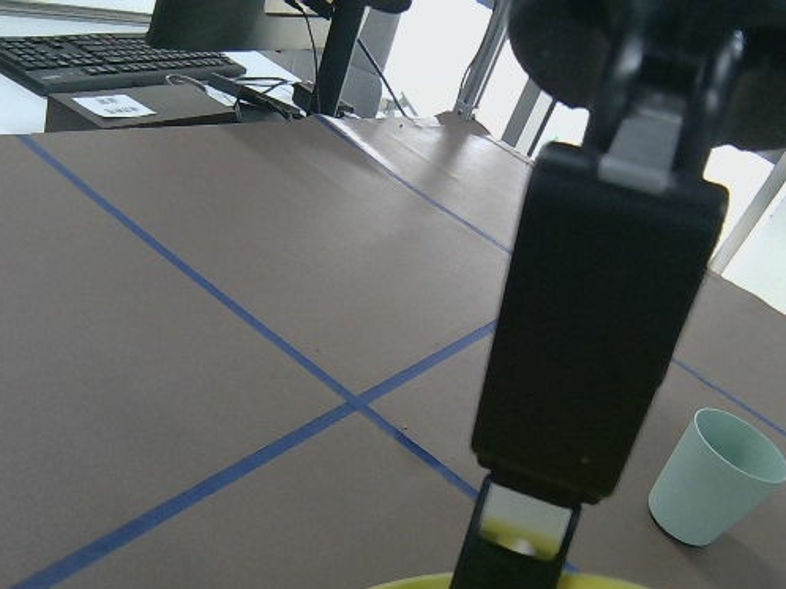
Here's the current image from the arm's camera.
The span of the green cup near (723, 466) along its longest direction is ten centimetres.
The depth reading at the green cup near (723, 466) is fifty-one centimetres.
